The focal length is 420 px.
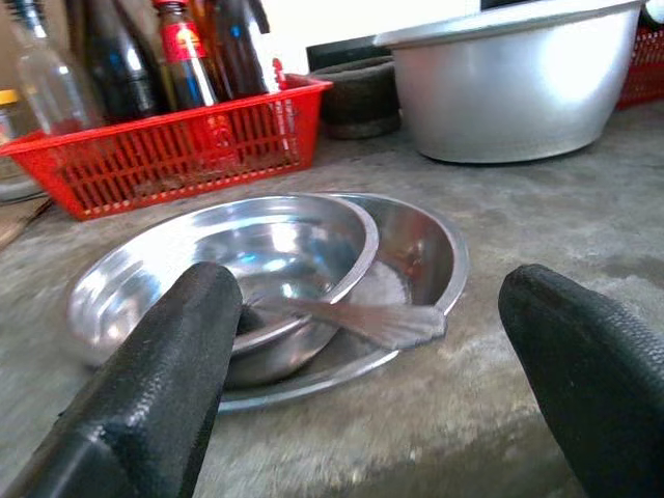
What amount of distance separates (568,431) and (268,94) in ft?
1.256

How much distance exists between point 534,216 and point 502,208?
2.5 centimetres

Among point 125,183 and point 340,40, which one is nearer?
point 125,183

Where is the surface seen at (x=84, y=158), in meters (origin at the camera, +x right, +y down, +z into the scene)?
(-0.227, -0.079, 0.386)

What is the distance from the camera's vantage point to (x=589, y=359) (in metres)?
0.070

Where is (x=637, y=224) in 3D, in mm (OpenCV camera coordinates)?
(181, -12, 250)

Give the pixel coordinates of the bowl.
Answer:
(223, 259)

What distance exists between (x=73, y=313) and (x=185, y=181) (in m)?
0.267

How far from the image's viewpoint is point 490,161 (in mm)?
373

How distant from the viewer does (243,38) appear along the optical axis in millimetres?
404

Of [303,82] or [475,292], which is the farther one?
[303,82]

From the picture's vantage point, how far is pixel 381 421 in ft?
0.507

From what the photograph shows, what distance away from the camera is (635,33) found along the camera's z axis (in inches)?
12.77

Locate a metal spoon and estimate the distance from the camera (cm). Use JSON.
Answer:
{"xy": [353, 321], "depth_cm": 15.4}

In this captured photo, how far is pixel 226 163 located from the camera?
0.432 m

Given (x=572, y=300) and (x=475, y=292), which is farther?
(x=475, y=292)

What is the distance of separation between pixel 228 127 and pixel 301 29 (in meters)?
0.282

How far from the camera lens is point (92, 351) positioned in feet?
0.494

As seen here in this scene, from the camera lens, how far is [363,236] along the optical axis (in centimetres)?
20.1
